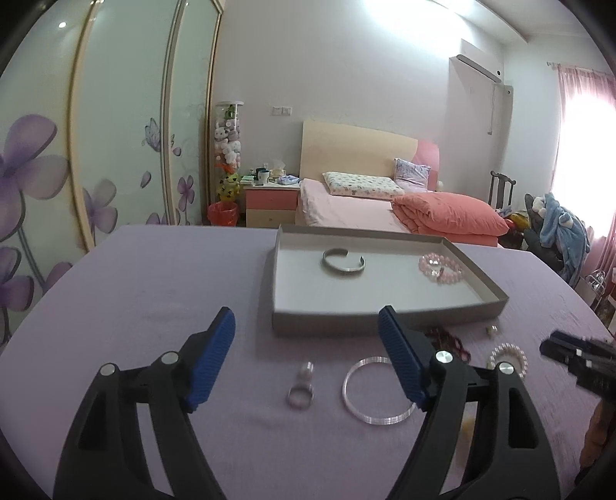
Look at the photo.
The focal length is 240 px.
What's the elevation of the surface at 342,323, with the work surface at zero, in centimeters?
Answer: Its height is 2.3 centimetres.
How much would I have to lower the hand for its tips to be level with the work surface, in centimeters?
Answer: The drop is 9.4 centimetres.
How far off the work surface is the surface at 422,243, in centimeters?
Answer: Its height is 1.5 centimetres.
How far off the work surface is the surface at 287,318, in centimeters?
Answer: Its height is 2.9 centimetres.
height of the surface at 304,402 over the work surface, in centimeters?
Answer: Its height is 0.0 centimetres.
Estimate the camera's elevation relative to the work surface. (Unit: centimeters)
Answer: The camera is at 18.7 centimetres.
